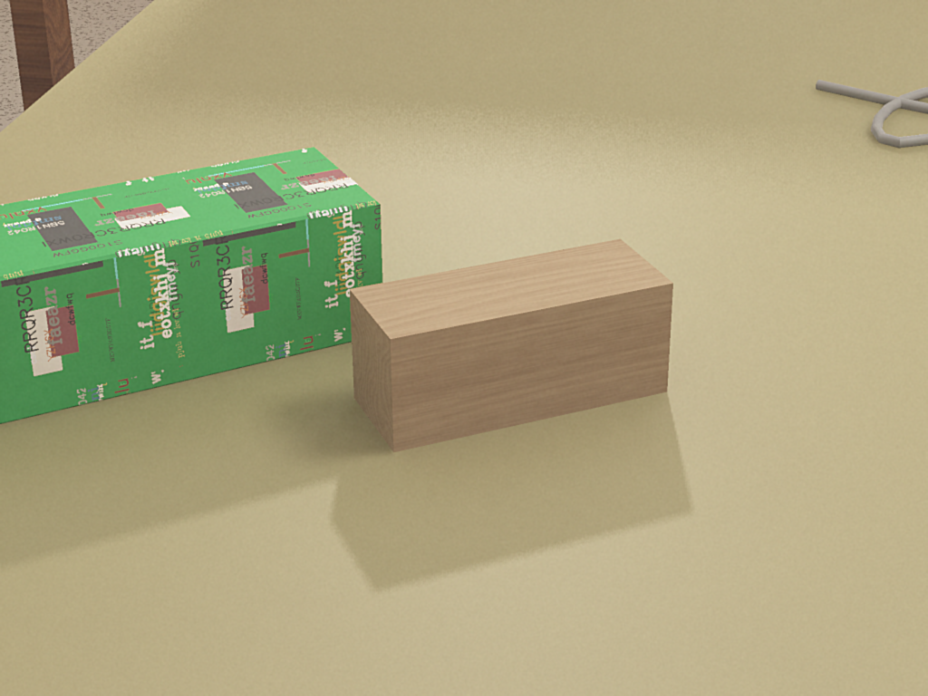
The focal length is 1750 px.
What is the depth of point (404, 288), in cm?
45.4
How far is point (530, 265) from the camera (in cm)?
46.6
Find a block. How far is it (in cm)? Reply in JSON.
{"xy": [509, 343], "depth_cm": 44.4}
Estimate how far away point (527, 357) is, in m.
0.45
